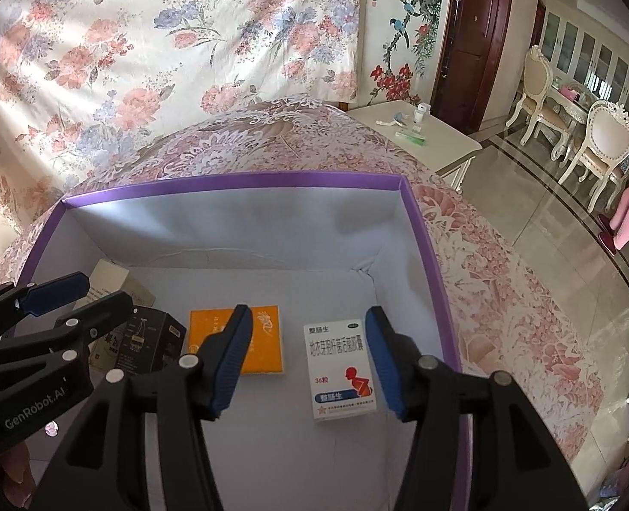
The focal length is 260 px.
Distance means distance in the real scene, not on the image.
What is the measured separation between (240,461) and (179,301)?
0.158 m

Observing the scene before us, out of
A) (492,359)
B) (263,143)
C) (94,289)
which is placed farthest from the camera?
(263,143)

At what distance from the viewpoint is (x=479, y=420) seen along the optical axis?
0.189 feet

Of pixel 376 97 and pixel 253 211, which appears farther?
pixel 376 97

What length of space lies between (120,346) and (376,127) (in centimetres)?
96.7

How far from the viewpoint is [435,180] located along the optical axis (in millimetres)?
342

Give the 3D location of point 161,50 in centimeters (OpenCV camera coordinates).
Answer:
(-36.1, -48.1, 40.0)

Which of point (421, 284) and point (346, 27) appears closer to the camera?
point (421, 284)

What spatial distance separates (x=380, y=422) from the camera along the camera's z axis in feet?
0.566

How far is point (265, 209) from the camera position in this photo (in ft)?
0.601

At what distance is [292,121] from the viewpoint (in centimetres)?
43.2

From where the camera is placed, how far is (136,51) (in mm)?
361

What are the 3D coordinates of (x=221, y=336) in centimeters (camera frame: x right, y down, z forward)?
(-3.5, 3.1, 9.1)

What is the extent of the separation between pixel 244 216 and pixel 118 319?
11.4 centimetres

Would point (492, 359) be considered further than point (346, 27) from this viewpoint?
No

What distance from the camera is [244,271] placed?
0.825 ft

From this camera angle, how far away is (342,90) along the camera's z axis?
0.800 metres

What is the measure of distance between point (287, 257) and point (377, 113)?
942mm

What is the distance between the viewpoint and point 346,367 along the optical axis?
0.161m

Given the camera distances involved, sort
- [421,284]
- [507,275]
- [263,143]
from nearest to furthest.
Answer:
1. [421,284]
2. [507,275]
3. [263,143]

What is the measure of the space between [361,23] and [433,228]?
863 millimetres

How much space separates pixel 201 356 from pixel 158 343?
0.401 feet

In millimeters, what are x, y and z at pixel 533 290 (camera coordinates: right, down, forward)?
(268, 46, 238)
